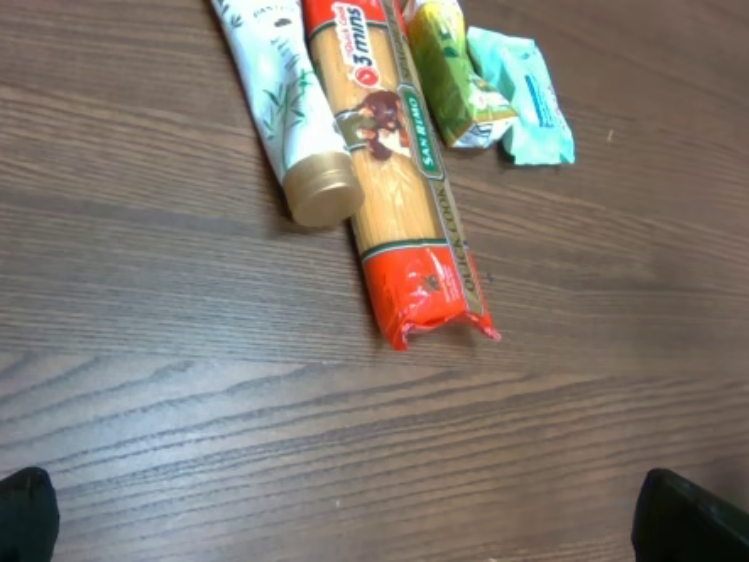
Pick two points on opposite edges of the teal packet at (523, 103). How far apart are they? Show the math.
Real span ~ 12.3 cm
Endpoints: (498, 33), (546, 164)
Span in the image = sqrt((546 - 498)**2 + (164 - 33)**2) = 140 px
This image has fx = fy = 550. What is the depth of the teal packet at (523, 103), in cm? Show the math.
Distance from the camera = focal length * real span / span in the image = 550 * 12.3 / 140 = 48.3 cm
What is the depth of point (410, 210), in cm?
36.7
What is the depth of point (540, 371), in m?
0.414
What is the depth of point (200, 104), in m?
0.367
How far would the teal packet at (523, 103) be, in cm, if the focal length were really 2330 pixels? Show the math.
Distance from the camera = focal length * real span / span in the image = 2330 * 12.3 / 140 = 204.7 cm
